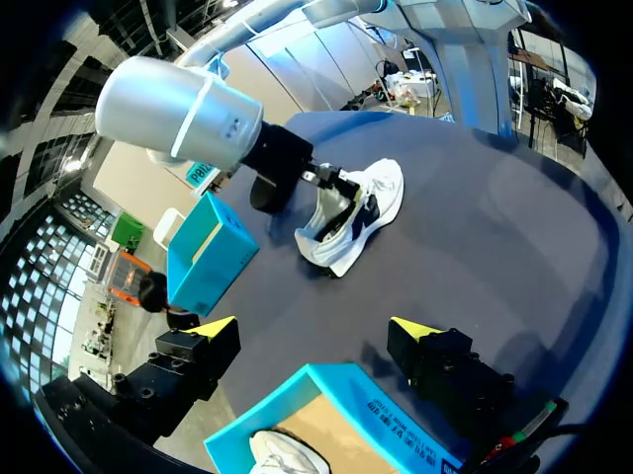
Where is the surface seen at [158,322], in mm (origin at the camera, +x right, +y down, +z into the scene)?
(-2581, 1334, 2561)

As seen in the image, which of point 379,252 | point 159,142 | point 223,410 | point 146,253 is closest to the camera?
point 159,142

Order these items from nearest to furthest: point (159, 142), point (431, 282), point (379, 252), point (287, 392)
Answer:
point (159, 142) → point (287, 392) → point (431, 282) → point (379, 252)

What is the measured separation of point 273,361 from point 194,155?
408 mm

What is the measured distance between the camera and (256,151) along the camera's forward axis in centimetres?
21.9

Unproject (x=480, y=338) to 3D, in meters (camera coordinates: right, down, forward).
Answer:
(0.251, 0.146, 0.218)

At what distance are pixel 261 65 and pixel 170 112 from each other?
7.439 feet

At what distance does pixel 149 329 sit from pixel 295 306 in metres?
4.054

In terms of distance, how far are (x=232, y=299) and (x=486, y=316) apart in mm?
600

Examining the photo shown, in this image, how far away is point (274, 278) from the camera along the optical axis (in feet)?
1.664

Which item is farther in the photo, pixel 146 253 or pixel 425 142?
pixel 146 253

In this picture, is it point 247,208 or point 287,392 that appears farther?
point 247,208

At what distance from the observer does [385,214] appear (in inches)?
15.57

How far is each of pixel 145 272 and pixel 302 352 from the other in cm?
393.1

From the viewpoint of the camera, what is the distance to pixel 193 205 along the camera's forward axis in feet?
7.735

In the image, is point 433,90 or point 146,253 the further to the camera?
point 146,253

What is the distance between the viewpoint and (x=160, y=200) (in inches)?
81.29

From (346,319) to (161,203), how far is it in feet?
8.893

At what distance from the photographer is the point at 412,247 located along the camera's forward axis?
0.358 metres

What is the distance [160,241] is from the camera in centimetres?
187.4

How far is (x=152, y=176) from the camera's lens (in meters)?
1.847

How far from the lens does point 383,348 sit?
299mm

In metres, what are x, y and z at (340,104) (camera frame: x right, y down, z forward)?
(0.336, -1.780, 2.262)
